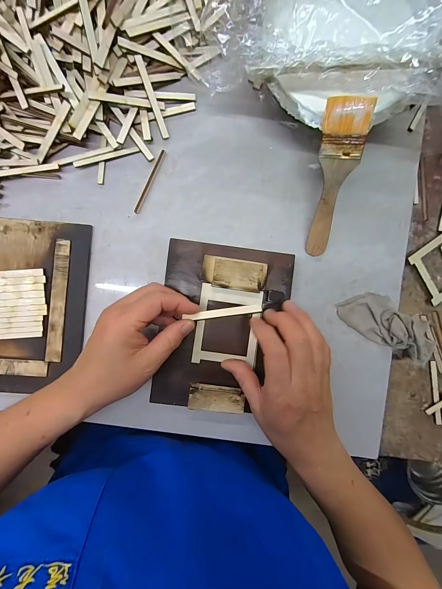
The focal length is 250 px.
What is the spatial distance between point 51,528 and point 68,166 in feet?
1.11

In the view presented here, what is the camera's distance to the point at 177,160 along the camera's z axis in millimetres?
301

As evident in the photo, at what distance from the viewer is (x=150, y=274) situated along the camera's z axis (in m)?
0.30

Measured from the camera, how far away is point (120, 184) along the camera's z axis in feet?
0.98

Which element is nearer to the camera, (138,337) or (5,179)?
(138,337)

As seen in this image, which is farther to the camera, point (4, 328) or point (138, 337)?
point (4, 328)

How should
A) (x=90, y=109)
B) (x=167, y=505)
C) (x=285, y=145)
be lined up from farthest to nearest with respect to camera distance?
(x=285, y=145)
(x=90, y=109)
(x=167, y=505)

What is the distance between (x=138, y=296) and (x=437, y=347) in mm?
367

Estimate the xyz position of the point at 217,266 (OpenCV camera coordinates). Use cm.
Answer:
(-0.4, -3.2, 28.6)

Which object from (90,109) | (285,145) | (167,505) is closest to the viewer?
(167,505)

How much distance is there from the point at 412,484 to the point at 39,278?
90.5cm

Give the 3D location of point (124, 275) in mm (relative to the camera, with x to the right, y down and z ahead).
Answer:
(-114, -22, 297)

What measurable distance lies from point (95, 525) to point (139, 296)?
6.79 inches

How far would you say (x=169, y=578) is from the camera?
158 millimetres

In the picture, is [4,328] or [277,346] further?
[4,328]

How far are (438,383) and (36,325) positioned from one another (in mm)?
490

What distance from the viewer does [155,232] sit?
29.9cm

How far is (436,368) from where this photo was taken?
32.2cm

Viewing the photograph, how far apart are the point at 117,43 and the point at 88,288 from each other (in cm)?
26.2

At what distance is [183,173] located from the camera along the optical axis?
302 millimetres

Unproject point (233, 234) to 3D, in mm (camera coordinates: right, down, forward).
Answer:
(15, -71, 303)

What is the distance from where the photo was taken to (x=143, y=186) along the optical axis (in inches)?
11.66

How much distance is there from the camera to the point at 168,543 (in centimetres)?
17.7
